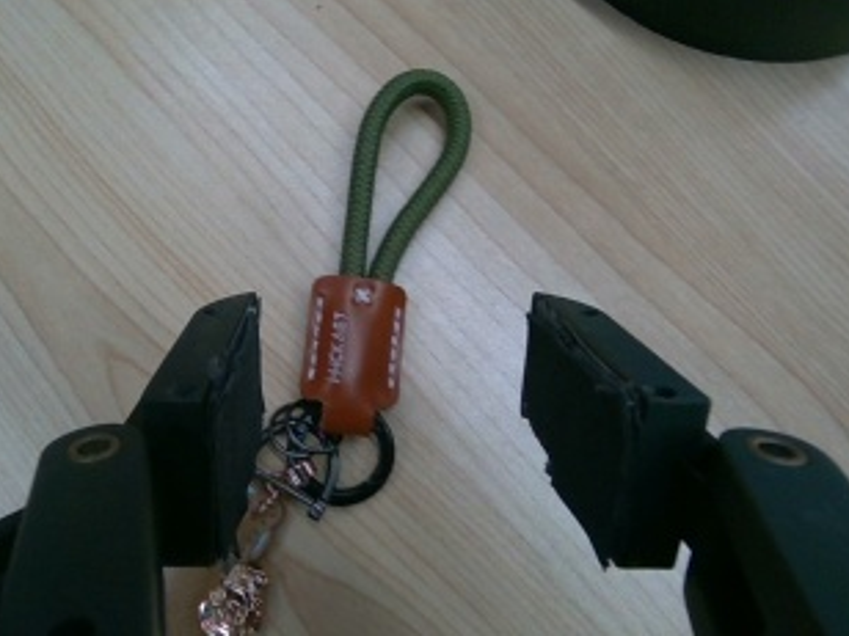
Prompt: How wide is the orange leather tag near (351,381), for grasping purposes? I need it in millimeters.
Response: roughly 23 mm

